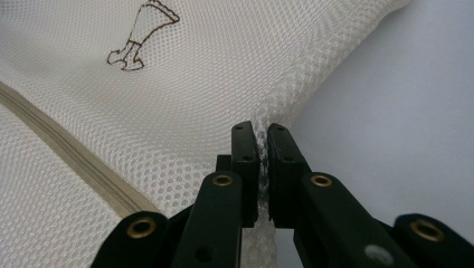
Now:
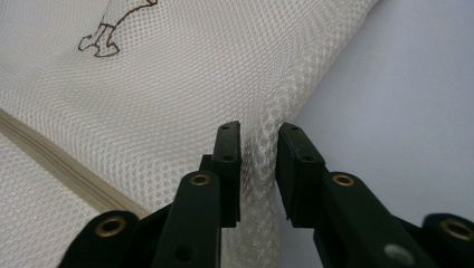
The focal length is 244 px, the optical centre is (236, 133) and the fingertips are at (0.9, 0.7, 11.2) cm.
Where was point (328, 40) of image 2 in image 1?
[333, 41]
